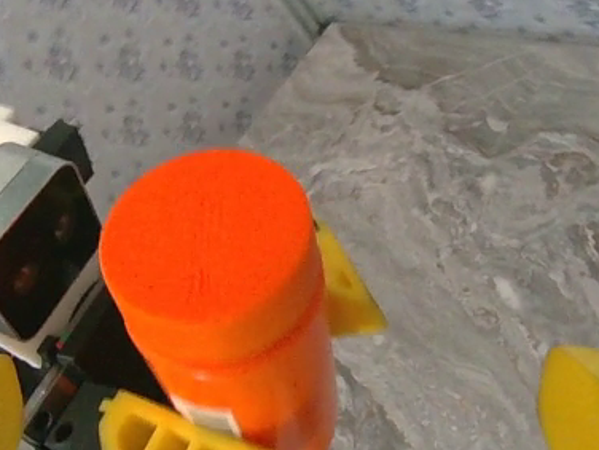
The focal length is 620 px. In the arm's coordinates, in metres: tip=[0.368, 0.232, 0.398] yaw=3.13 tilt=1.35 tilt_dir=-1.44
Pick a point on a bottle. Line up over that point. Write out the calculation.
Bottle: at (225, 289)
Going straight down, the gripper lands: below the picture
Error right in the picture ≈ -0.020 m
Error up in the picture ≈ 0.032 m
Picture right, in the arm's axes = (cos(yaw), sin(yaw)) = (cos(3.13), sin(3.13)) = (-1.000, 0.012)
Picture up, in the arm's axes = (-sin(yaw), cos(yaw)) = (-0.012, -1.000)
Move = error right · picture right + error up · picture up = -0.020 · (-1.000, 0.012) + 0.032 · (-0.012, -1.000) = (0.020, -0.032) m
Target = tip + move = (0.368, 0.232) + (0.020, -0.032) = (0.388, 0.200) m
Length of the move = √(0.020² + (-0.032)²) = 0.038 m
Lined up to begin with (within 0.02 m)? 0.038 ≥ 0.02, so no
